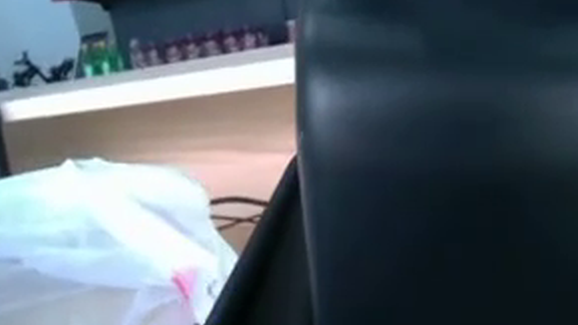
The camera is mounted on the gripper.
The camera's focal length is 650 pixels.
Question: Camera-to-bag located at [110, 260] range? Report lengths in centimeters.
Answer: From the viewpoint of this photo, the bag located at [110, 260] is 43.9 cm away.

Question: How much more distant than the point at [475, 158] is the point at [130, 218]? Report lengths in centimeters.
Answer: Along the optical axis, the point at [130, 218] is offset behind the point at [475, 158] by 37.0 cm.

